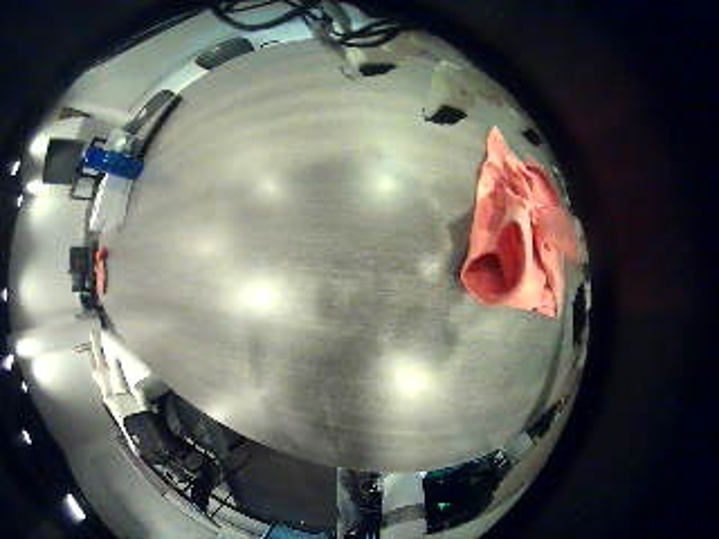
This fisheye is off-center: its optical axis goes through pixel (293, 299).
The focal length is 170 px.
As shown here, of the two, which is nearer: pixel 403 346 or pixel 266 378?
pixel 403 346

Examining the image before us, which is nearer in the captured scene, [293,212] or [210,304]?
[293,212]

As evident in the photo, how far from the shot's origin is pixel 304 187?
17.9 centimetres

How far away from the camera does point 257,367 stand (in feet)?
0.716

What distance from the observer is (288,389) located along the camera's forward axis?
0.205 m

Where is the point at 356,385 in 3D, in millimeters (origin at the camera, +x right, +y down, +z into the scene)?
(75, 101, 176)

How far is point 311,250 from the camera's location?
183 mm

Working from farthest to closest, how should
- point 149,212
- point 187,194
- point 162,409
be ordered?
1. point 162,409
2. point 149,212
3. point 187,194

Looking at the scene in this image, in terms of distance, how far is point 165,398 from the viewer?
846 millimetres

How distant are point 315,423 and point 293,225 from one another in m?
0.259

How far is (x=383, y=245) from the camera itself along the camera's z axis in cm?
15.7

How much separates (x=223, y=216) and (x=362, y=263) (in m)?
0.200

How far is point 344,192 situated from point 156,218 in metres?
0.386

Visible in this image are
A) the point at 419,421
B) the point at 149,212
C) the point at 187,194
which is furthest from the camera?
the point at 149,212

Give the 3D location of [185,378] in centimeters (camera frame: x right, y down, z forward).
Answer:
(-21.3, 15.9, 28.0)

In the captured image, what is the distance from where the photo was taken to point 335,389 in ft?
0.606

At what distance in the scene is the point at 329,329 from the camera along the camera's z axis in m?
0.183

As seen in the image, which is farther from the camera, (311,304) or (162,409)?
(162,409)

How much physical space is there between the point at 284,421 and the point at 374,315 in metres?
0.195

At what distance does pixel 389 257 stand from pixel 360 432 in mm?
223

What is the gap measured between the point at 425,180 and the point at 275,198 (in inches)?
7.22

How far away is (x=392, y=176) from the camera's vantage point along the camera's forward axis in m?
0.144

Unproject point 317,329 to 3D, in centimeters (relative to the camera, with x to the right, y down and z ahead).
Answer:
(2.9, 3.4, 18.7)
